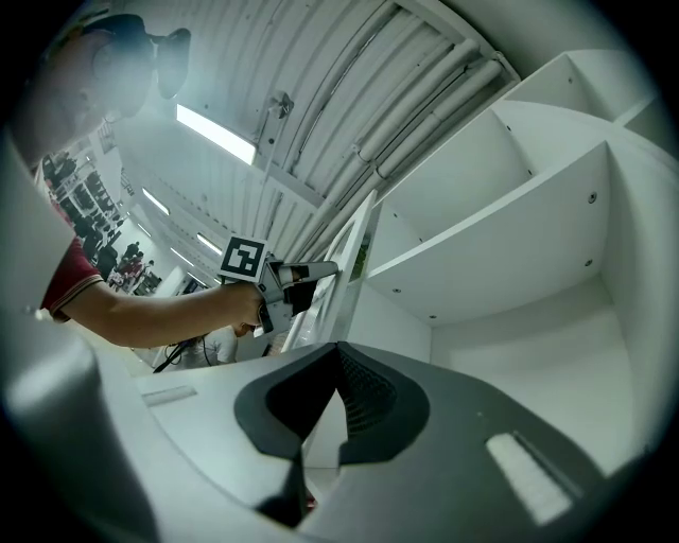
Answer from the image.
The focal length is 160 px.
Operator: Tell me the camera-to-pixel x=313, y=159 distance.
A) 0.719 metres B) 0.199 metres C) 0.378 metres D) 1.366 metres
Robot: D
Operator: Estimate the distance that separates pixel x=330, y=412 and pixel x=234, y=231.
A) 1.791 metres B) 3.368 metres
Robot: B
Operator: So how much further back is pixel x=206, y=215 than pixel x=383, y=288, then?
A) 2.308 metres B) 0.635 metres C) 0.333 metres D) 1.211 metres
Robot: A
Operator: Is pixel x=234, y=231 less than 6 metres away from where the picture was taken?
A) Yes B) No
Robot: A
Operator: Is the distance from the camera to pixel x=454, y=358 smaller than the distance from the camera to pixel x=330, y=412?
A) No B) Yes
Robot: A
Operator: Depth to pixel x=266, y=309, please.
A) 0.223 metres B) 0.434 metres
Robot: A
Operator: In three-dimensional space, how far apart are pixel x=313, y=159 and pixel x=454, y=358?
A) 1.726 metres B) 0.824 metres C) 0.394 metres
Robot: A
